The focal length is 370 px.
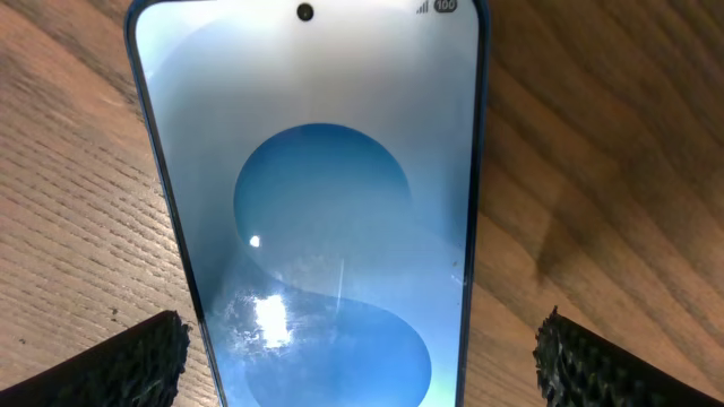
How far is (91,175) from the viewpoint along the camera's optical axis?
9.2 cm

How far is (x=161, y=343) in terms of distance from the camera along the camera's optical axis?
8.4cm

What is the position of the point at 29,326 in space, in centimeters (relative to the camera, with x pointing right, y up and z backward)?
(-9.9, -3.6, -10.8)

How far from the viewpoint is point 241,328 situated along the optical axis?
100 millimetres

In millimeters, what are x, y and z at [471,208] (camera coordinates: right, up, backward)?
(26, -1, -90)

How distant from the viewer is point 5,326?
10.7 cm

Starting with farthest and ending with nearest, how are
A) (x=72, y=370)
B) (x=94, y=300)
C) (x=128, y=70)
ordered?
(x=94, y=300) > (x=128, y=70) > (x=72, y=370)

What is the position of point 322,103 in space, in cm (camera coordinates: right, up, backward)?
(-0.9, 2.2, -7.9)

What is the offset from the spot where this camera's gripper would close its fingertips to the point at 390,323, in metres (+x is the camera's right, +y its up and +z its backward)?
(0.008, 0.001, -0.005)

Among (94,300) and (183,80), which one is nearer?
(183,80)

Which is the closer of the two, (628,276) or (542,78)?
(542,78)

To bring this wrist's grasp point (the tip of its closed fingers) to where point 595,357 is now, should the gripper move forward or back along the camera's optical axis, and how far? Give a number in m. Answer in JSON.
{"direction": "back", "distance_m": 0.022}

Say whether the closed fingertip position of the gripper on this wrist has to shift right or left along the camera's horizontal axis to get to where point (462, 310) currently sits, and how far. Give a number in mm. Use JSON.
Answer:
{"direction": "right", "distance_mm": 28}

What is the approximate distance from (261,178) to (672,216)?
115mm

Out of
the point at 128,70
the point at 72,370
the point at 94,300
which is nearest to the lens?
the point at 72,370

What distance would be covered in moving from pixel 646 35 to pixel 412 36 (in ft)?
0.193

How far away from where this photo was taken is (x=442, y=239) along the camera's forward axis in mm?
92

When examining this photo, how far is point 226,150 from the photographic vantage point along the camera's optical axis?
82mm

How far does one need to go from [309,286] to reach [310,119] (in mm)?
42

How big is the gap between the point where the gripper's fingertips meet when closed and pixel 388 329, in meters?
0.009

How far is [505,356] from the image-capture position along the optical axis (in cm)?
12.1

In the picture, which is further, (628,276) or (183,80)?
(628,276)

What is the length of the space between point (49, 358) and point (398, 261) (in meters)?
0.113

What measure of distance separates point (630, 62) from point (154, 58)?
4.32 inches

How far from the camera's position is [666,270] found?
0.366ft

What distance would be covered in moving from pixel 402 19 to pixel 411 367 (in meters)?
0.091

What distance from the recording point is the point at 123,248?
10.0 centimetres
